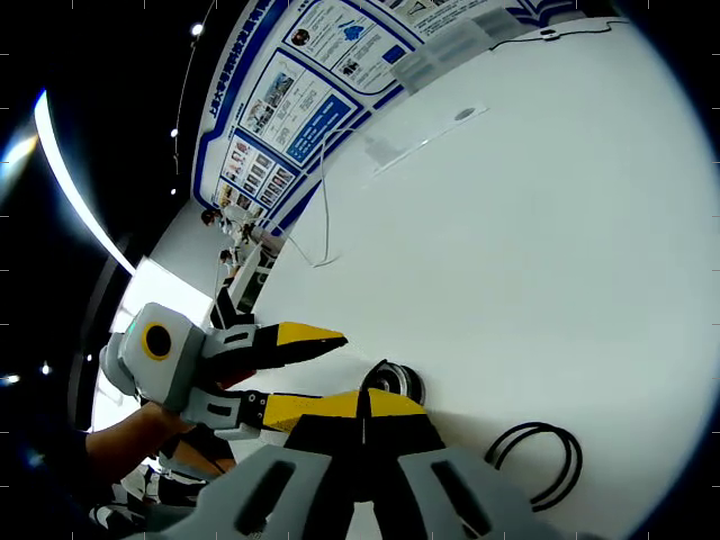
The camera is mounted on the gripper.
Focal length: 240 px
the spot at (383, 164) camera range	16.0 in
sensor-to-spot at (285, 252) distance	27.6 in
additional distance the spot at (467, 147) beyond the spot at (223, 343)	3.2 in
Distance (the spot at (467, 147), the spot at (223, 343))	12.7 in
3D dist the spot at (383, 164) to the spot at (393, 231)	8.2 in
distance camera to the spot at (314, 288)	14.2 in
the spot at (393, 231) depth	10.6 in
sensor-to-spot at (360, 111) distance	70.2 in
